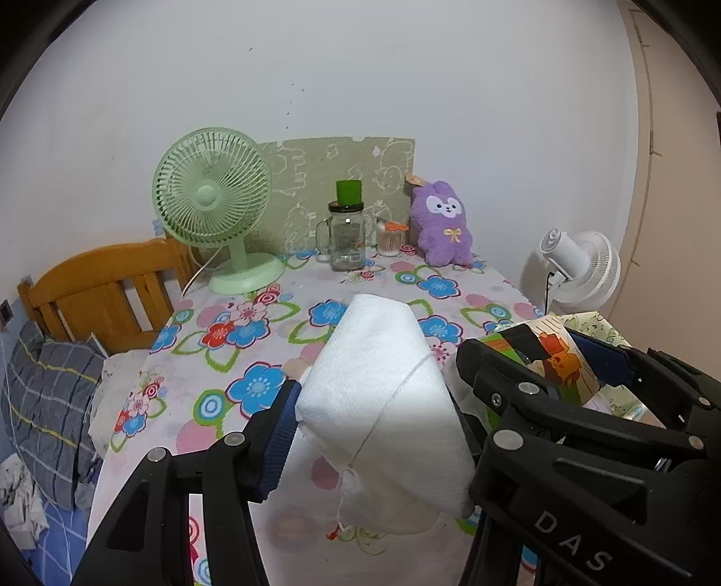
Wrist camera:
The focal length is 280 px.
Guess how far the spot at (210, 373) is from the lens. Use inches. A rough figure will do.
Approx. 13 inches.
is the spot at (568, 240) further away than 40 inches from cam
No.
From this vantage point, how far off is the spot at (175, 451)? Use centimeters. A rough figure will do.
Approx. 23 centimeters.
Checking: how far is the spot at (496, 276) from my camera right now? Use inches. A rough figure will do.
Approx. 23 inches.
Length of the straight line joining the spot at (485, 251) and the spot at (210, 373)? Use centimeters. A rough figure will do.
Approx. 79 centimeters.
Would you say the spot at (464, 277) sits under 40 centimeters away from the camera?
No.
